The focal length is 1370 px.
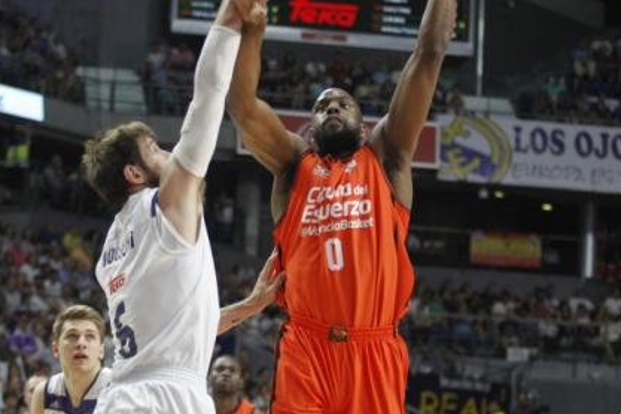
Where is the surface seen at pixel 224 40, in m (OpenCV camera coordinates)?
(-0.30, -0.57, 4.68)

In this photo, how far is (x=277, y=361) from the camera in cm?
615

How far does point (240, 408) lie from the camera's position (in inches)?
344

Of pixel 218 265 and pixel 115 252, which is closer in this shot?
pixel 115 252

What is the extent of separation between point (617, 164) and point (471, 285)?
4.58 meters

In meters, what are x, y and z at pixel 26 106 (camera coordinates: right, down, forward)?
(-5.24, -1.85, 25.06)

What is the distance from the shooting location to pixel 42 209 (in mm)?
26404

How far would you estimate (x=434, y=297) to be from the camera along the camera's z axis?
1107 inches

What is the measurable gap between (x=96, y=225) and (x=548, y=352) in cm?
908

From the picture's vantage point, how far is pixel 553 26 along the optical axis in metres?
34.6

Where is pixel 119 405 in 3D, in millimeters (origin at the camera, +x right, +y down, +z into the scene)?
(-658, 686, 4707)

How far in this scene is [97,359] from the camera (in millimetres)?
7067

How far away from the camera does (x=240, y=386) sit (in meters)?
8.70

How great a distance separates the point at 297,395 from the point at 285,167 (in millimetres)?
1096

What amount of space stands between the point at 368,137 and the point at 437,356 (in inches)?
741

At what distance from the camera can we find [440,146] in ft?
88.5

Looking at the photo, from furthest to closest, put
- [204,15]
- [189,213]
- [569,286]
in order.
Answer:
[569,286] > [204,15] > [189,213]

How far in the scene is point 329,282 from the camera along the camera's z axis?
6.06 metres

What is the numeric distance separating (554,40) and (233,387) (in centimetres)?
2753

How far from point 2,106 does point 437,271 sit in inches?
447

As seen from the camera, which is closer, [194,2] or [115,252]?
[115,252]

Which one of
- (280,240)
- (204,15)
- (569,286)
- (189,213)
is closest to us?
(189,213)
